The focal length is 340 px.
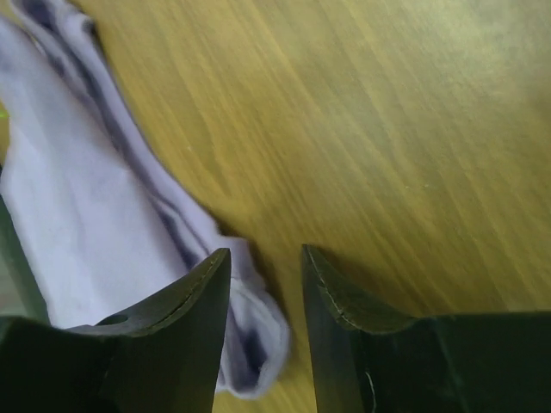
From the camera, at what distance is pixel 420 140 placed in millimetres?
114

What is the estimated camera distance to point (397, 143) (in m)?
0.119

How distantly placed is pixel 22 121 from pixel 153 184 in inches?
5.14

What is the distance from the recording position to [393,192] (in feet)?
0.405

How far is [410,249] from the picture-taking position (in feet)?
0.409

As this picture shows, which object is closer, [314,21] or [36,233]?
[314,21]

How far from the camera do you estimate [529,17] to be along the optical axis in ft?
0.296

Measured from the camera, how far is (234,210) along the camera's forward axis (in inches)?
6.92

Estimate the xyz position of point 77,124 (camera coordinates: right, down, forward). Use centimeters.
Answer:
(-12.2, -5.2, 20.6)

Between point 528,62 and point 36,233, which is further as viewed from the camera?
point 36,233

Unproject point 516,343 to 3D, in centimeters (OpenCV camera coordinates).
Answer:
(2.2, 1.3, 3.2)

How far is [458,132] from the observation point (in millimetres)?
106

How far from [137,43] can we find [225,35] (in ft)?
0.235

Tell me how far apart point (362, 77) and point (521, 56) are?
0.153ft

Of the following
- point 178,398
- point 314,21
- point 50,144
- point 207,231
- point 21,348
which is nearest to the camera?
point 21,348

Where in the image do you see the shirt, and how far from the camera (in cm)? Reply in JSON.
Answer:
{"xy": [103, 232], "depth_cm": 20.9}

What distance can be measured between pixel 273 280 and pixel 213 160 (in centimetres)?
6.9

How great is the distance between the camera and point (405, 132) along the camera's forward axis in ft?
0.381
